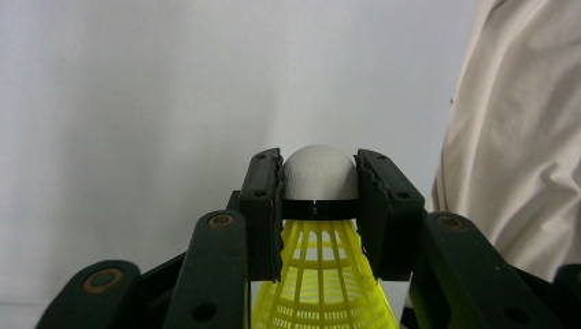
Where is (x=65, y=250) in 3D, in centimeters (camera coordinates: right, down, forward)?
(-12.8, 4.9, 16.8)

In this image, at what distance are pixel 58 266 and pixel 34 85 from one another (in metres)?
0.101

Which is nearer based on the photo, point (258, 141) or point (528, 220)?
point (258, 141)

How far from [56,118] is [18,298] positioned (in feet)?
0.341

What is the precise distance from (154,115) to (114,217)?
63mm

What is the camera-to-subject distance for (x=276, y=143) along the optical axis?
0.604 feet

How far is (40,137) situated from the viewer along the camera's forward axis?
158 mm

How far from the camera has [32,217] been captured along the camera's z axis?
0.162m

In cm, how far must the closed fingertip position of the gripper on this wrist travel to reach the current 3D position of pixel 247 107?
8.4

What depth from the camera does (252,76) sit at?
17.5 cm

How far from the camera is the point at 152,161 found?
17.1 cm

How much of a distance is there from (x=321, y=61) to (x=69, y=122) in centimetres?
14.6

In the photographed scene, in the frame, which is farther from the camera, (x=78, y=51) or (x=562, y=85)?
(x=562, y=85)

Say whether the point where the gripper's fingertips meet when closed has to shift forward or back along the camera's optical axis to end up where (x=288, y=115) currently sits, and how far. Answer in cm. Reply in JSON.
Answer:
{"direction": "forward", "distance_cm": 6.9}

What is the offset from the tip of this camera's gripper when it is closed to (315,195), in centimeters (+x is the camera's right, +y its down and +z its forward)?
(-0.2, 0.2, -2.6)

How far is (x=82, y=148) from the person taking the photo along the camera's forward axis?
0.163 meters

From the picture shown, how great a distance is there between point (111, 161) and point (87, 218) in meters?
0.036

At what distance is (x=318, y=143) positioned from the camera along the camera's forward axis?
0.190 meters

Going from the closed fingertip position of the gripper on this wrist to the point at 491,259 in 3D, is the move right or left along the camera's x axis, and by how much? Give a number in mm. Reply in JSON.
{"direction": "right", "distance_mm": 30}

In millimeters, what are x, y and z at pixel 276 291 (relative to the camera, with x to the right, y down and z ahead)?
(-5, 39, 93)

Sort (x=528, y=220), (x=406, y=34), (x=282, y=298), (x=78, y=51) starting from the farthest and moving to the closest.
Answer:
(x=528, y=220), (x=406, y=34), (x=78, y=51), (x=282, y=298)

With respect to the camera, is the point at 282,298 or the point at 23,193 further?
the point at 23,193

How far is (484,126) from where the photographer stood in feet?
0.755

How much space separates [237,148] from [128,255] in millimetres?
91

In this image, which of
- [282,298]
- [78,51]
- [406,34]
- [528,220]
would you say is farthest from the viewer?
[528,220]

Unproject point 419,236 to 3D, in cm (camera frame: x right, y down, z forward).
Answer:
(3.2, 1.8, 7.4)

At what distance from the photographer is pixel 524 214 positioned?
0.220 m
